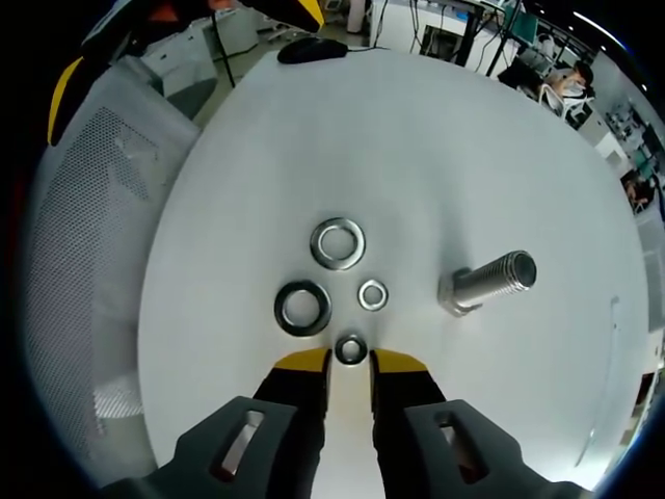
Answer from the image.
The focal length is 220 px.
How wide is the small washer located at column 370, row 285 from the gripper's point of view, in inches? 0.7 inches.
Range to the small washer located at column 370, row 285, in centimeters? 13.5 centimeters.
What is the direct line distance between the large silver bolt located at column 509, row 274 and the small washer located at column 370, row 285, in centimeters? 8.2 centimeters.
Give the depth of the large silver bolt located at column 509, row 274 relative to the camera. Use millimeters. 73 millimeters.
